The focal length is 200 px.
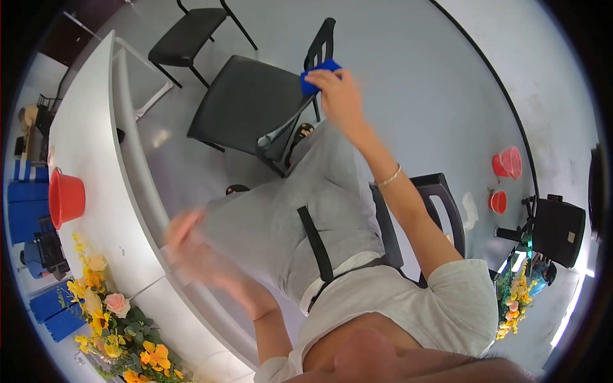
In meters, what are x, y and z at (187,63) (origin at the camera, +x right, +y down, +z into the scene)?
(-0.536, -0.601, 0.640)

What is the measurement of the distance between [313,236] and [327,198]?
0.387ft

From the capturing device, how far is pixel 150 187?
49.6cm

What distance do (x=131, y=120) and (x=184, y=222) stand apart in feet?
2.261

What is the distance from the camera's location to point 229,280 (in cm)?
23.0

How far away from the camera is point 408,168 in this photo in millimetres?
1526

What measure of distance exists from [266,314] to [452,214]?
18.99 inches

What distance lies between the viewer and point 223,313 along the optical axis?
50.4cm

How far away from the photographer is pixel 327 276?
441 millimetres

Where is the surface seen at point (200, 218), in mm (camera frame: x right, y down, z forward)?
(-106, 26, 182)

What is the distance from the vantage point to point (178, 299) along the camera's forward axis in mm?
358

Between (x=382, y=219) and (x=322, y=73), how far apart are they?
513 millimetres

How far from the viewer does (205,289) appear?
19.28 inches

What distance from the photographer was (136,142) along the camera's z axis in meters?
0.496

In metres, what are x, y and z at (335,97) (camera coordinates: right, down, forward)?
(0.055, -0.167, 0.311)

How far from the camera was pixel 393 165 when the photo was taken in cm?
33.0

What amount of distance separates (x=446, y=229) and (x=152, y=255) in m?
0.733
